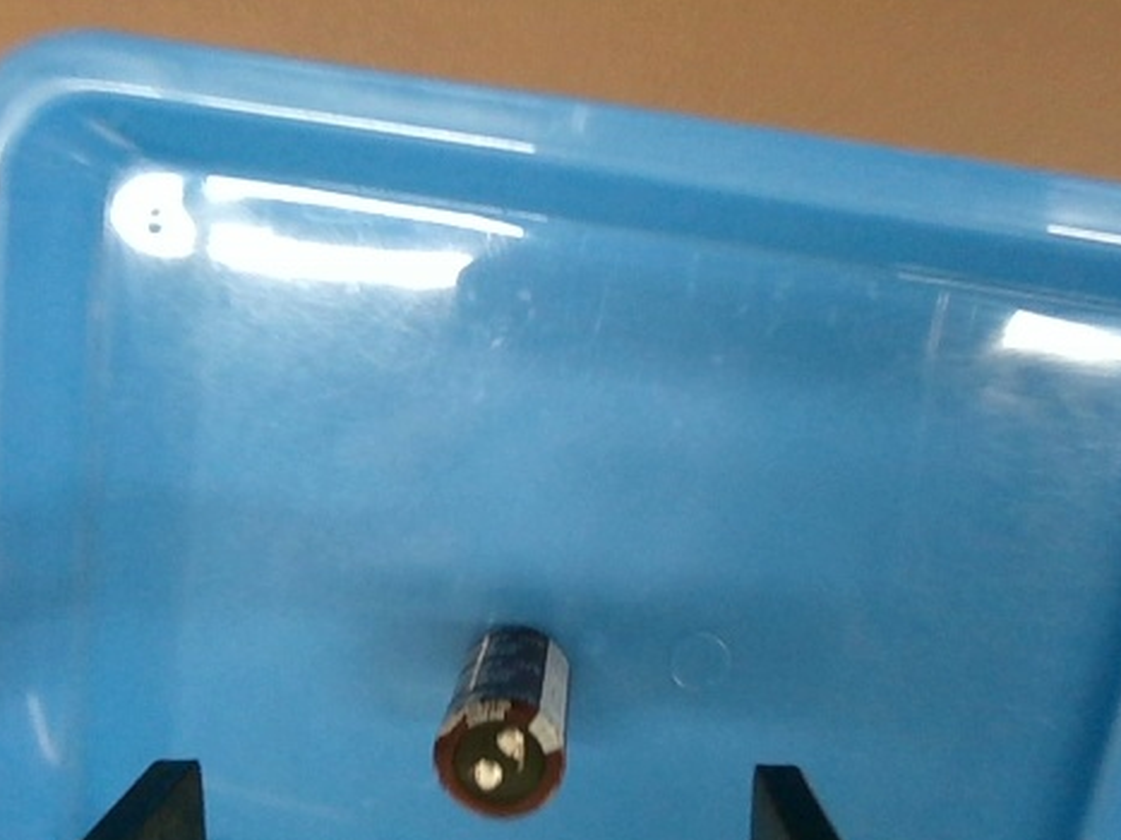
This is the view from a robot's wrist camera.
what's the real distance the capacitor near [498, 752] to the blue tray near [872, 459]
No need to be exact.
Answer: 5 in
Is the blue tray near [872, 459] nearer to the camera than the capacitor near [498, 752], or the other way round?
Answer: The capacitor
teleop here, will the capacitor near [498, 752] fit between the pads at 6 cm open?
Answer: Yes
